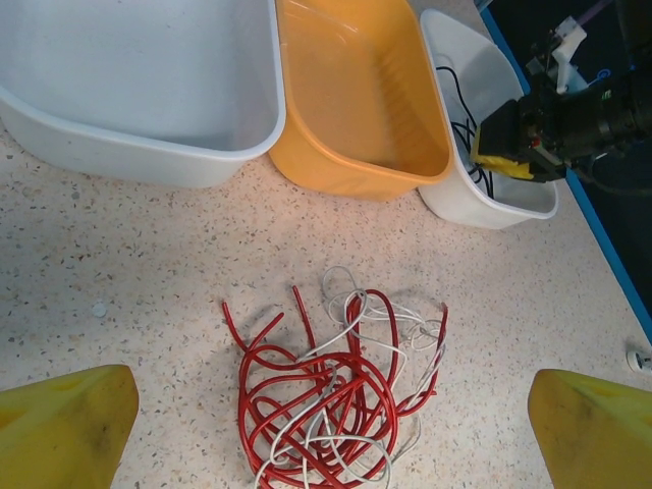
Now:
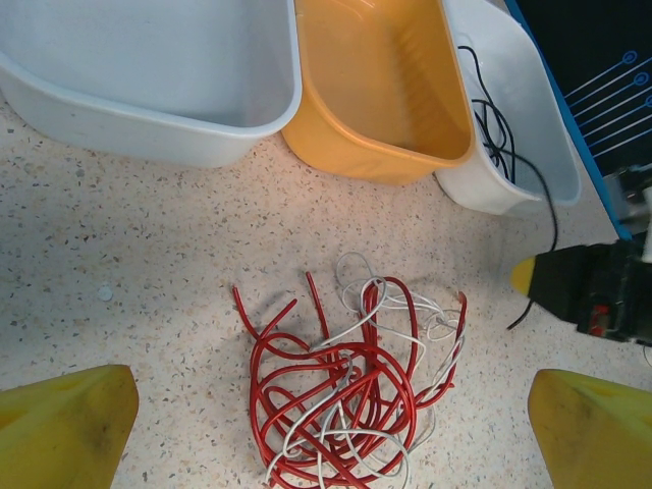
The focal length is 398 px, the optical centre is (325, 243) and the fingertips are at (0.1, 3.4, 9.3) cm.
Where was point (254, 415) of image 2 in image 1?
[243, 424]
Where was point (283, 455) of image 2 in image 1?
[271, 463]
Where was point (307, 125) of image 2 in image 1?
[292, 146]
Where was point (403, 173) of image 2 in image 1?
[386, 190]
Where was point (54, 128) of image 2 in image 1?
[51, 154]
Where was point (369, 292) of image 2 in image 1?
[353, 305]
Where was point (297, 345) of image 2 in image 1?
[285, 357]
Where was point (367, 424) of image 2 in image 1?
[353, 431]
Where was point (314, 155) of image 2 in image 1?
[299, 174]
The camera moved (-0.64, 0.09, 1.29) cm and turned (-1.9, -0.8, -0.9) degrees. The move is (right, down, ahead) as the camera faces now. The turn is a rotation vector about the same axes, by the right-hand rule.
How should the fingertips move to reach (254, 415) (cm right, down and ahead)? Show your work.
Same point in image 1: (243, 424)
Lens distortion: small
With the camera's turn undone = (243, 424) rotated by (1.9, 0.8, 0.9) degrees = (247, 407)
Parallax in y = 407 - 415 = -8 px, too small to triangulate
Depth ≈ 21.2 cm
Right of the camera = (x - centre x) * depth / focal length = (254 - 325) * 21.2 / 398 = -3.8 cm
Down from the camera = (y - centre y) * depth / focal length = (415 - 243) * 21.2 / 398 = 9.2 cm
From the fingertips = (right, down, depth) - fingertips = (-3.8, 9.2, 21.2) - (0.1, 3.4, 9.3) = (-3.9, 5.8, 11.9) cm
Between the fingers? no
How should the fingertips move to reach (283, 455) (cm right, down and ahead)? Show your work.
Same point in image 1: (271, 463)
Lens distortion: small, but the parallax is too slight for a reliable depth
Depth ≈ 20.5 cm
Right of the camera = (x - centre x) * depth / focal length = (283 - 325) * 20.5 / 398 = -2.2 cm
Down from the camera = (y - centre y) * depth / focal length = (455 - 243) * 20.5 / 398 = 10.9 cm
From the fingertips = (right, down, depth) - fingertips = (-2.2, 10.9, 20.5) - (0.1, 3.4, 9.3) = (-2.3, 7.5, 11.2) cm
Between the fingers? no
